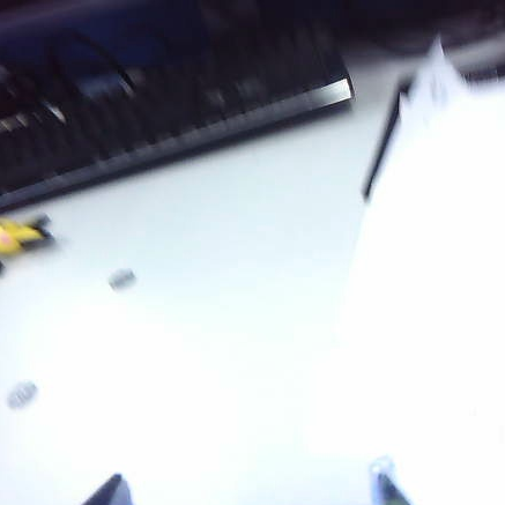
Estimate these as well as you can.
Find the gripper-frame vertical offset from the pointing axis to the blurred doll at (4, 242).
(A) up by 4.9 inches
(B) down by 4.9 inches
(B) down by 4.9 inches
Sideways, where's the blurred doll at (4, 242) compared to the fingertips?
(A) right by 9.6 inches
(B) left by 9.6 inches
(B) left by 9.6 inches
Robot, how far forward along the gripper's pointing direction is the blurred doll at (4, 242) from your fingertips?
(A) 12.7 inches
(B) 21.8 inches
(A) 12.7 inches
